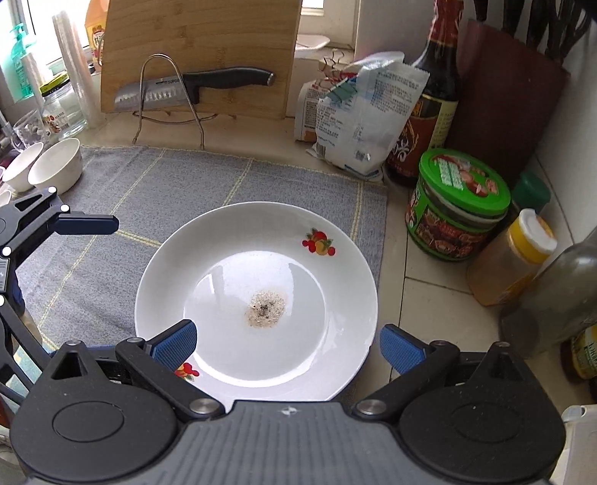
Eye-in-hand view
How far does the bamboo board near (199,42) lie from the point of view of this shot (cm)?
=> 30.0 centimetres.
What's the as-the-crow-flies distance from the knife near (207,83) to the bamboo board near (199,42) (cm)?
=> 7.1 centimetres.
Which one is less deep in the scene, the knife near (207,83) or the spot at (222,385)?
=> The spot at (222,385).
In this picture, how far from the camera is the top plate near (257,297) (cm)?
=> 22.8 centimetres.
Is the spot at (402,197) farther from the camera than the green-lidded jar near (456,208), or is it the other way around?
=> The spot at (402,197).
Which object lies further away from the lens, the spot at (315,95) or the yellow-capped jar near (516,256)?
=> The spot at (315,95).
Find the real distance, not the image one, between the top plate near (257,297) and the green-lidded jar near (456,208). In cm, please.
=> 18.8 centimetres.
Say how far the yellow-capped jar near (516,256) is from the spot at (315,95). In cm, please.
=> 30.3 centimetres.
